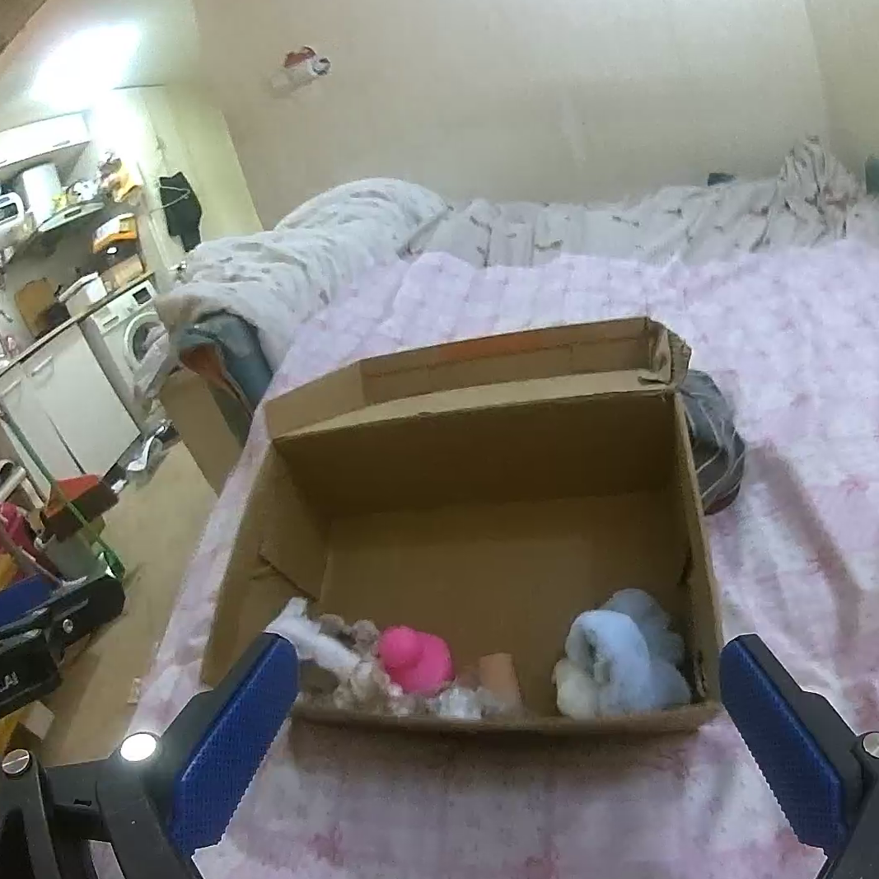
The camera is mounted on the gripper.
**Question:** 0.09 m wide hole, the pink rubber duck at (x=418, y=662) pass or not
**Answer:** Yes.

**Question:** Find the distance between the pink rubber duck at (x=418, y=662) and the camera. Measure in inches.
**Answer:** 12.1 in.

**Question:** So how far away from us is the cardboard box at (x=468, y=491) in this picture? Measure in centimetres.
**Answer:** 38.4 cm.

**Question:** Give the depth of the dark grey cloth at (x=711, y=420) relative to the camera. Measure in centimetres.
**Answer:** 36.3 cm.

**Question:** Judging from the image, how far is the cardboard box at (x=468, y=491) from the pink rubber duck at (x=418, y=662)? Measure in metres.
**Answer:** 0.137 m.

